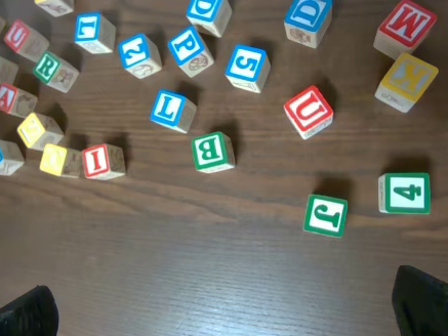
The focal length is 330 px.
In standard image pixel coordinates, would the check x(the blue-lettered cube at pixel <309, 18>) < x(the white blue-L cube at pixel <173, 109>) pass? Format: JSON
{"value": "no"}
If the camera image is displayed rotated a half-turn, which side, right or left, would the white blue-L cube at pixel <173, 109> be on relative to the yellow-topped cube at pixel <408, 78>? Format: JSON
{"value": "right"}
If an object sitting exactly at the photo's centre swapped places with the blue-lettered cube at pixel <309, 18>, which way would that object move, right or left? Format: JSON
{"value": "right"}
